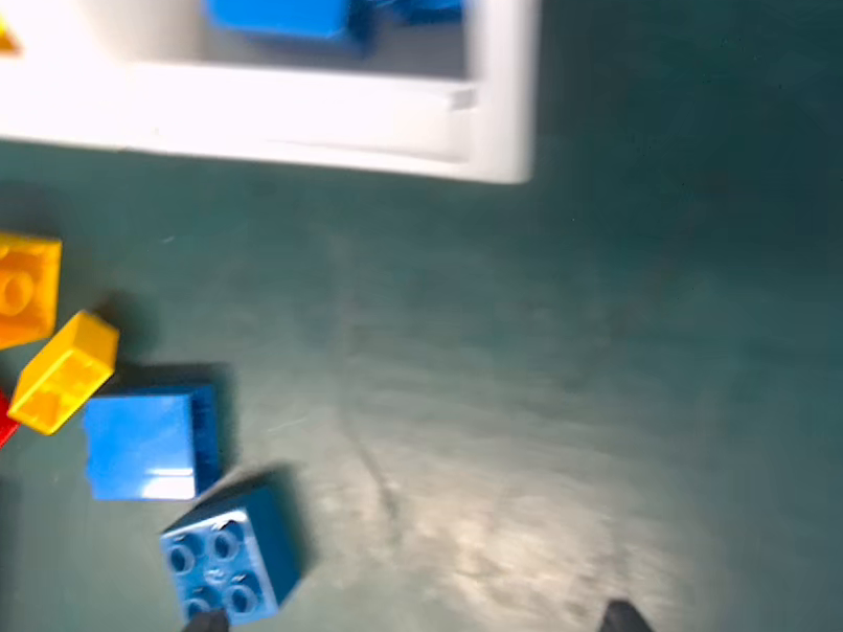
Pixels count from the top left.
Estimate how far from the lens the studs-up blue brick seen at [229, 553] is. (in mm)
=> 216
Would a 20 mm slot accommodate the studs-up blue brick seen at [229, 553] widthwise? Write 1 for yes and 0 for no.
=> 0
